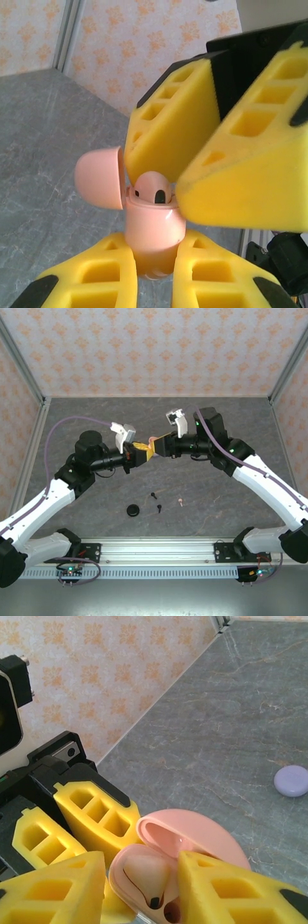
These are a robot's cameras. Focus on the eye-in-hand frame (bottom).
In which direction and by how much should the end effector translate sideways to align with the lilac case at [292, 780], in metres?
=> Right: 0.222 m.
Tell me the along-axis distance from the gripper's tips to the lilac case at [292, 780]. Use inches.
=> 9.9 in.
